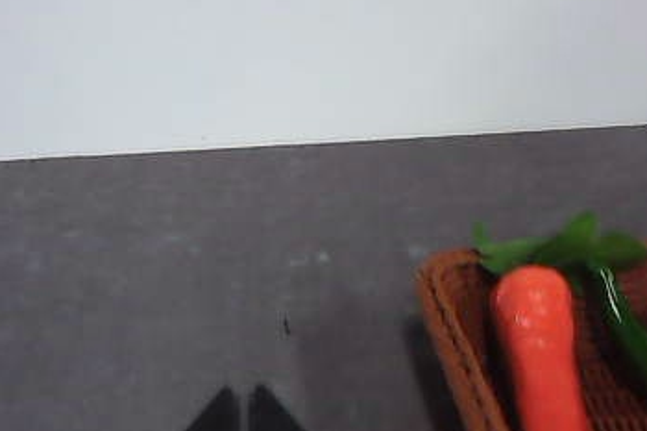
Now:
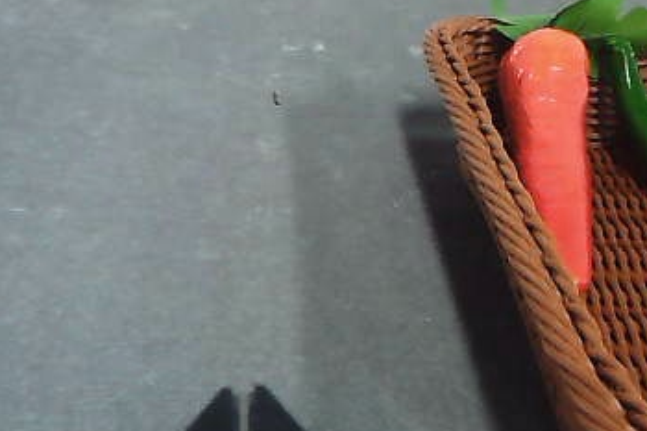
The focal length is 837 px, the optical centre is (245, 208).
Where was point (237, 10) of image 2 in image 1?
[243, 223]
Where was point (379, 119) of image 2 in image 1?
[387, 339]
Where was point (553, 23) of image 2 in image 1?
[533, 259]
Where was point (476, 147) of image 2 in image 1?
[471, 418]
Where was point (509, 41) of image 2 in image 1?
[493, 278]
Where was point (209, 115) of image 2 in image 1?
[226, 355]
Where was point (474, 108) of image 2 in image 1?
[466, 367]
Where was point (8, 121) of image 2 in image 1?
[41, 388]
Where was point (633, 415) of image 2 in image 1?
out of view
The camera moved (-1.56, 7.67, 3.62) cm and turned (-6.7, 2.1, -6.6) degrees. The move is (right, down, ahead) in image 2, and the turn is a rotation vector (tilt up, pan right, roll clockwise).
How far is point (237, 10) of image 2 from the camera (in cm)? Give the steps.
In image 1: (243, 223)
Lens distortion: small
Without the rotation = (243, 223) rotated by (6.7, -2.1, 6.6) degrees = (216, 123)
Parallax in y = 123 − 10 = 113 px
Pixels from centre = 123 − 208 = -85 px
Depth = (focal length × move down − pixels from centre × move ahead) ÷ parallax = (837 × 7.67 − (-85) × 3.62) ÷ 113 = (6419.79 − (-307.7)) ÷ 113 = 6727.49 ÷ 113 = 59.5 cm
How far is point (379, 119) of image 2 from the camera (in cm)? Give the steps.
In image 1: (387, 339)
Lens distortion: small
Without the rotation = (387, 339) rotated by (6.7, -2.1, 6.6) degrees = (344, 253)
Parallax in y = 253 − 119 = 134 px
Pixels from centre = 253 − 208 = 45 px
Depth = (focal length × move down − pixels from centre × move ahead) ÷ parallax = (837 × 7.67 − 45 × 3.62) ÷ 134 = (6419.79 − 162.9) ÷ 134 = 6256.89 ÷ 134 = 46.7 cm
